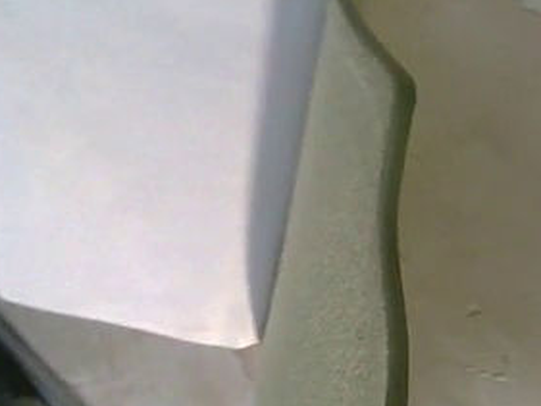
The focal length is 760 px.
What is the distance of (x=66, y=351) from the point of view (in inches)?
13.43

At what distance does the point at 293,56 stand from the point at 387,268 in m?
0.058

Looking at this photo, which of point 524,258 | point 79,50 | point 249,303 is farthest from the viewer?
point 249,303

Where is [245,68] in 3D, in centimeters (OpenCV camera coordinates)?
(-0.5, -2.7, 16.1)

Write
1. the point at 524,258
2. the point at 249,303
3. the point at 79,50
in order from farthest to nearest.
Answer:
the point at 249,303
the point at 79,50
the point at 524,258

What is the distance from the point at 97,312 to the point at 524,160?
11.1 centimetres

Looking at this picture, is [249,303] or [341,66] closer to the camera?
[341,66]

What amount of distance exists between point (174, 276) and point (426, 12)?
0.084m

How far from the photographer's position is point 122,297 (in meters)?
0.188

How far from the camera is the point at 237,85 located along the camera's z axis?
16.2cm

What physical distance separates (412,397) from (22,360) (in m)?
0.283

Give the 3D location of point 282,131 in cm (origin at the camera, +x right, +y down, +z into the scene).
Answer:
(0.3, -1.5, 16.8)

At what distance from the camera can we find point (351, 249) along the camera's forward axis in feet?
0.455

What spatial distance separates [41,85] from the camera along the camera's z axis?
6.52 inches

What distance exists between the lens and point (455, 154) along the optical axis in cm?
14.5

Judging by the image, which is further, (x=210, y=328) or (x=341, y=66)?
(x=210, y=328)

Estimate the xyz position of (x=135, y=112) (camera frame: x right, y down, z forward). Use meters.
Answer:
(-0.028, -0.019, 0.166)

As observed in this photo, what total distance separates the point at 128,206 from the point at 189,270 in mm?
21

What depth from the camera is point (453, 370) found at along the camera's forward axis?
0.506ft

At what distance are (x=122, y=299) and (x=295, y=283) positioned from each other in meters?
0.045

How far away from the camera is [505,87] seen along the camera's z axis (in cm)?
13.3

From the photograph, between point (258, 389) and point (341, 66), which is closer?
point (341, 66)

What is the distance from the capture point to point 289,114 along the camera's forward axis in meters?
0.167
